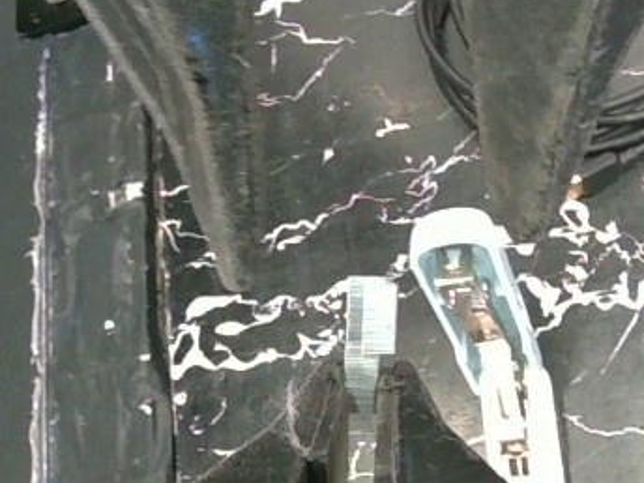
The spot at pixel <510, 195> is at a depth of 6.1 inches.
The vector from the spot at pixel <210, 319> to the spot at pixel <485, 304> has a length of 7.0 inches.
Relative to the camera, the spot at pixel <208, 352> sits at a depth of 16.1 inches.
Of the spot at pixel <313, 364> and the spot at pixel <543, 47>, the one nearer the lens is the spot at pixel <543, 47>.
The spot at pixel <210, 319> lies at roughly 16.4 inches from the camera.
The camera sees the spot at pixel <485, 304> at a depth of 11.0 inches.
